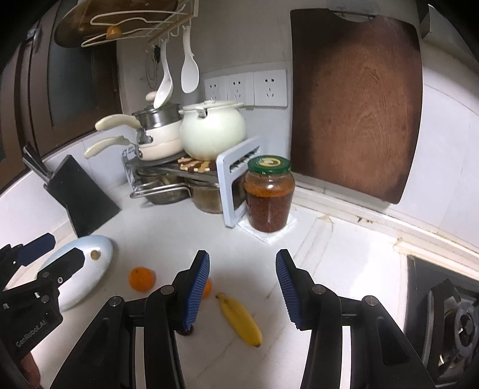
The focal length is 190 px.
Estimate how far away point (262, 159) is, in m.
0.347
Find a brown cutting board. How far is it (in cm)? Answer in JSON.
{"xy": [356, 102], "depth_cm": 25.1}
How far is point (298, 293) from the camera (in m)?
0.074
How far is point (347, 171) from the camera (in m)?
0.330
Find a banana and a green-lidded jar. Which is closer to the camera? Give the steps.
Banana: pixel (239, 319), depth ≈ 21.5 cm
Green-lidded jar: pixel (268, 194), depth ≈ 32.6 cm
Compare the depths: 21.5 < 32.6
Answer: banana
